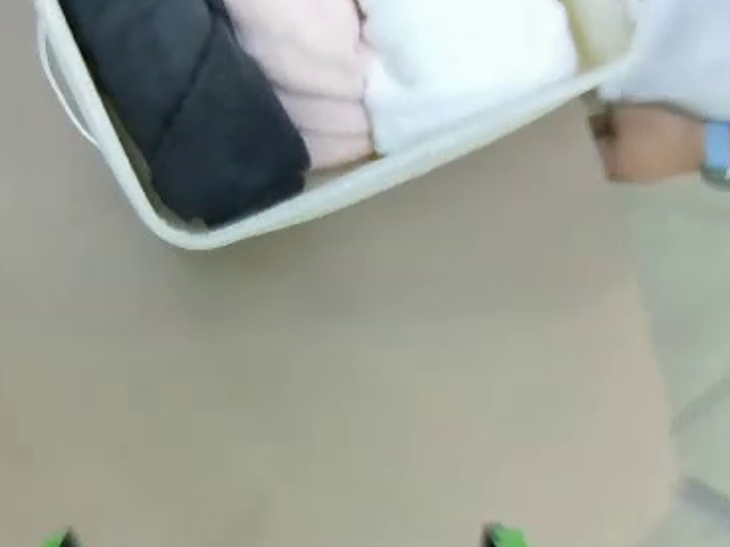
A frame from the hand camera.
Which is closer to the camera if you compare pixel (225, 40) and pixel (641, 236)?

pixel (225, 40)

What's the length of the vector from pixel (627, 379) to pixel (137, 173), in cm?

38.9 cm

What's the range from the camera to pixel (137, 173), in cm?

36.9 cm

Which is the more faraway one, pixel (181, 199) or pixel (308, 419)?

pixel (308, 419)

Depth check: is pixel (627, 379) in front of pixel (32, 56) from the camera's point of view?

no

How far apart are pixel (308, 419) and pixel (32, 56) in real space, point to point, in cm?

29.4 cm

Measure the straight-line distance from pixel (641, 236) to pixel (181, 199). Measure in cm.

151.9 cm

